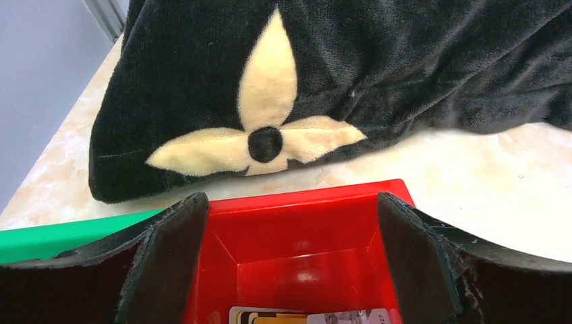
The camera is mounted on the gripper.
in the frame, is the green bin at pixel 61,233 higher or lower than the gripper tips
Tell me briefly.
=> In the frame, the green bin at pixel 61,233 appears lower than the gripper tips.
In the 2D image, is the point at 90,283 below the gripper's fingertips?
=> Yes.
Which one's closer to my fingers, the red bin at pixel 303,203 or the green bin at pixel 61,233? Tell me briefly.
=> It's the red bin.
